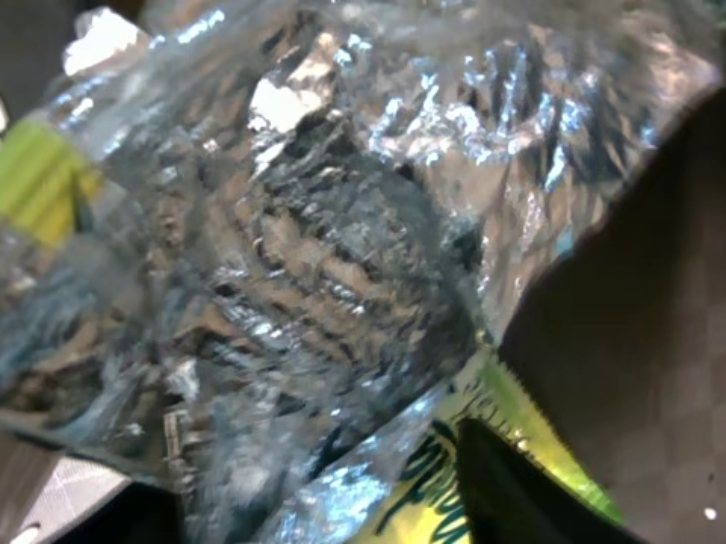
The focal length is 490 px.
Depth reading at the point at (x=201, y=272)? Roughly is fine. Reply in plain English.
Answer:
The point at (x=201, y=272) appears at a camera distance of 7cm.
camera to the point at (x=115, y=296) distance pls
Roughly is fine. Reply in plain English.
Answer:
From the viewpoint of this photo, the point at (x=115, y=296) is 7cm away.
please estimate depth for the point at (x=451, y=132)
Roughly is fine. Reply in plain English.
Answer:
The point at (x=451, y=132) appears at a camera distance of 8cm.
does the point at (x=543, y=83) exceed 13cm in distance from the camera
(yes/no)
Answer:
no
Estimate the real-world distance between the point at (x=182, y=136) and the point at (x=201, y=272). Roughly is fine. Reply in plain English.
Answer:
The Euclidean distance from the point at (x=182, y=136) to the point at (x=201, y=272) measures 2cm.
